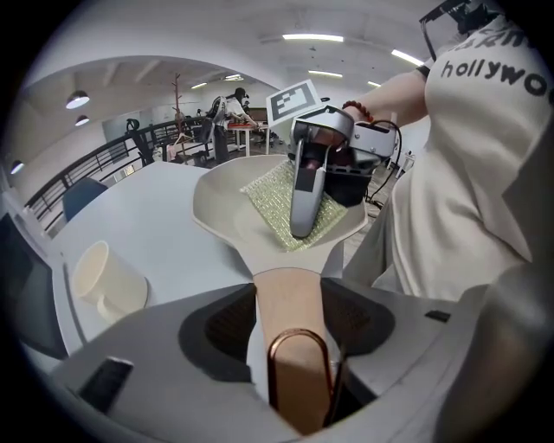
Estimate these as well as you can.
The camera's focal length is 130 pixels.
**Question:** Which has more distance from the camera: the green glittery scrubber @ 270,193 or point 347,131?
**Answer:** green glittery scrubber @ 270,193

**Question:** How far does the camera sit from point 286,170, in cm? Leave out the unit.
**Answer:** 18.8

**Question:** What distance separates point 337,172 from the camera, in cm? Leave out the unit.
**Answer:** 15.1

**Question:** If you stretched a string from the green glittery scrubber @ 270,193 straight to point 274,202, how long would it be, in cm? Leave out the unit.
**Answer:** 1.7

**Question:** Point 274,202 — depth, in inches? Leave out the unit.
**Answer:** 7.0

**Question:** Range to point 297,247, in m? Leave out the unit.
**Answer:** 0.152

